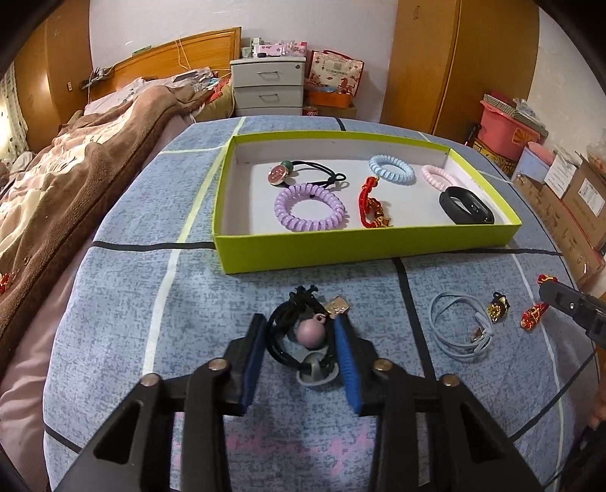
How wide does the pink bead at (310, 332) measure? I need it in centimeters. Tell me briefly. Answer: I'd put it at 1.4 centimeters.
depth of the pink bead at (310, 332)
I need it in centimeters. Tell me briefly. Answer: Looks like 11.2 centimeters.
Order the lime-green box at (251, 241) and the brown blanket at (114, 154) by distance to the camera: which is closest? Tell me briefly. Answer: The lime-green box is the nearer one.
